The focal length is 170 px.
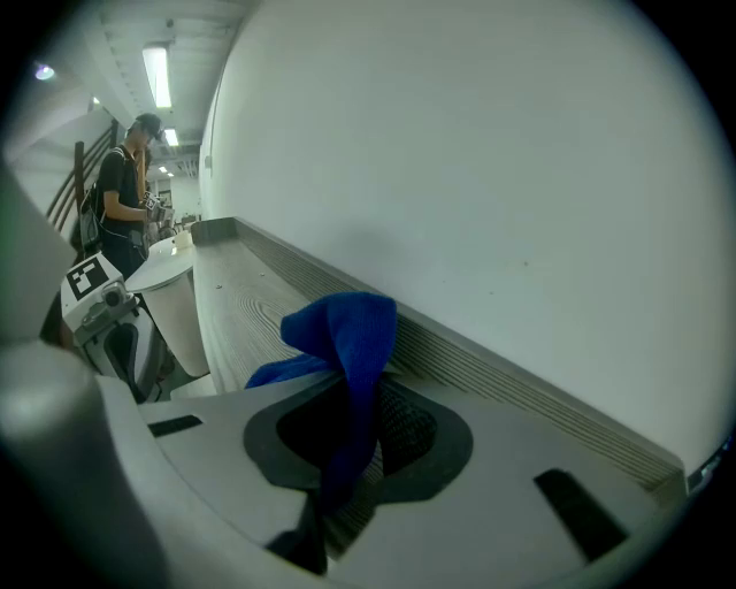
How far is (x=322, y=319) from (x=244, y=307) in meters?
0.127

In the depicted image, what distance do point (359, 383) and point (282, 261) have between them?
21.1cm

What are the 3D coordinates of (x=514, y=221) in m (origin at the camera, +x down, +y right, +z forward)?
(-0.037, 0.081, 0.073)

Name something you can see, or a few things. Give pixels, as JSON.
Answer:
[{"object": "white wall", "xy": [483, 174]}]

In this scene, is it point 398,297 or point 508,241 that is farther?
point 398,297

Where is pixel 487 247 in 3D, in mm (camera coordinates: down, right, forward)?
(-24, 70, 87)

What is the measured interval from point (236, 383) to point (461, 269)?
19.6 centimetres

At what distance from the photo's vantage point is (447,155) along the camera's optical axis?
84 millimetres

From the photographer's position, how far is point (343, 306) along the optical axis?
0.355 feet

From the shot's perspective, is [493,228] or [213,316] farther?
[213,316]

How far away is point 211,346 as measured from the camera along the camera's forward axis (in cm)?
12.2

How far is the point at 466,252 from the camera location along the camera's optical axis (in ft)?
0.312

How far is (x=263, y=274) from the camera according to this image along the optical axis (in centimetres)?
24.2

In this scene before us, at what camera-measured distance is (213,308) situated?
0.162 meters

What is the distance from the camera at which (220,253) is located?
295 millimetres

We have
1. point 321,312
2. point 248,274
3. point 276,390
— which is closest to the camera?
point 276,390

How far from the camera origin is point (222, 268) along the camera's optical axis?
0.796ft

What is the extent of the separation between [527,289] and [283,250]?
0.269 meters
